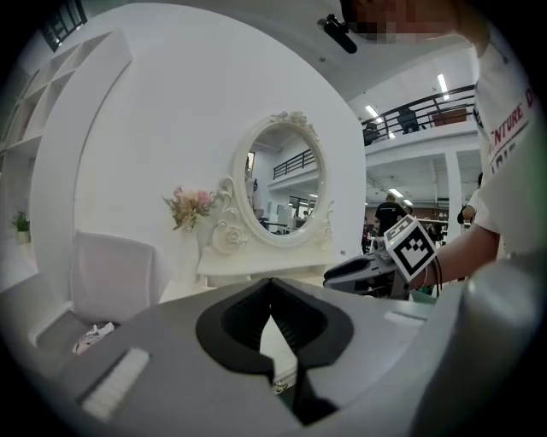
> Estimate depth: pixel (210, 303). No need to be exact.
About 64 millimeters
> Under 300 millimeters from the camera, pixel (268, 173)?
No
> How far from the camera would you say pixel (255, 131) is? No need to be exact.
About 544 millimeters
> Please report the distance between the lens and pixel (250, 286). No need to be exact.
About 90 millimeters
> Checking: how far is pixel (250, 286) from pixel (163, 215)? No need to be exact.
About 536 millimeters
